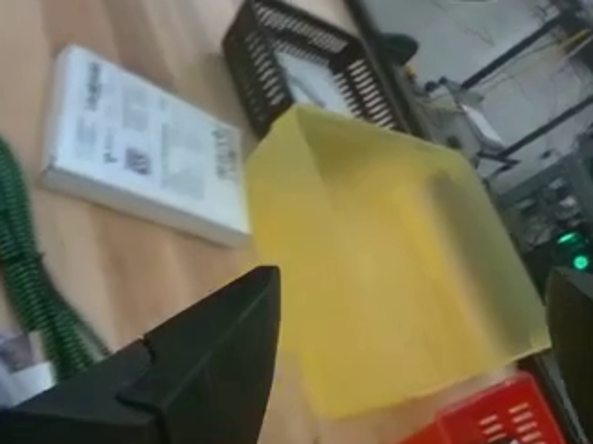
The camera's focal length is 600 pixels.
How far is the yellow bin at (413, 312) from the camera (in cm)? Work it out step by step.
Physical span ≈ 21.5 cm
Opposite edges: (333, 114), (435, 389)
Apparent span = √((435 - 333)² + (389 - 114)²) = 293 px
Distance from the camera = focal length × physical span / apparent span = 600 × 21.5 / 293 = 44.0 cm
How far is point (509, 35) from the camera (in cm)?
348.0
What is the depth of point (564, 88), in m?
3.190
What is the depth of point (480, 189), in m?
0.547
